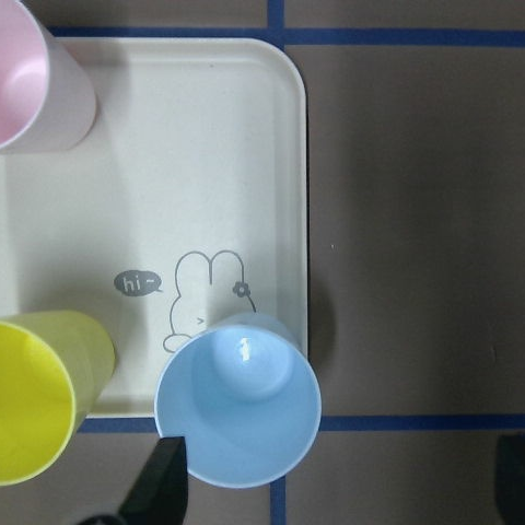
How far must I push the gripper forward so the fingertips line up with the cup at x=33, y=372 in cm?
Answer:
Roughly 12.6 cm ahead of the tips.
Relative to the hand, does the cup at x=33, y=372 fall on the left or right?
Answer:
The cup at x=33, y=372? left.
